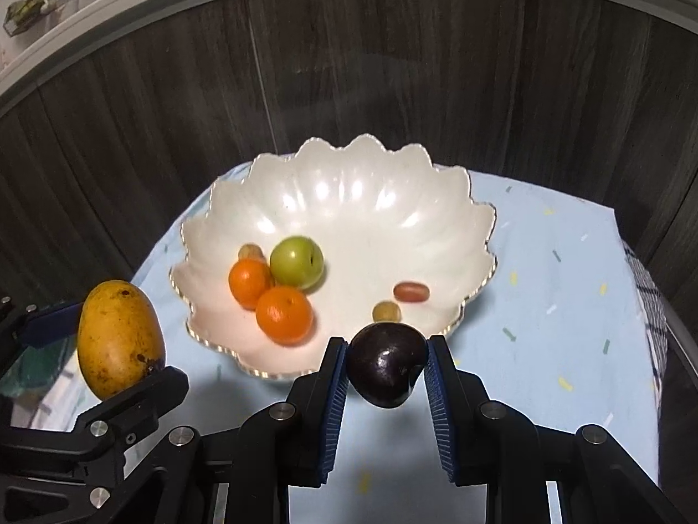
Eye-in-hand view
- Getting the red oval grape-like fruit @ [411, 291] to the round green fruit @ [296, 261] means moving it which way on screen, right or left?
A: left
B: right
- A: left
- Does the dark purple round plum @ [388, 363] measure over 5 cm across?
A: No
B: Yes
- A: No
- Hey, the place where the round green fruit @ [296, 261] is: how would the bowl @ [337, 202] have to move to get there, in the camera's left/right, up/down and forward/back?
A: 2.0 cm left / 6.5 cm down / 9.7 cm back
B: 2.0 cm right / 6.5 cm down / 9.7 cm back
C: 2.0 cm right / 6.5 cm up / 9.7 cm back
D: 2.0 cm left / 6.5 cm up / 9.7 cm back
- A: 2.0 cm left / 6.5 cm down / 9.7 cm back
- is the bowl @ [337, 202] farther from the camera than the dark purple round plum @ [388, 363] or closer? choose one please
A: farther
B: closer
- A: farther
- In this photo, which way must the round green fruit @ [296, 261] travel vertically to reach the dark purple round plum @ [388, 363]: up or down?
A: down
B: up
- A: down
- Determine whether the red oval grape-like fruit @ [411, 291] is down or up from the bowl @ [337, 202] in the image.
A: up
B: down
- B: down
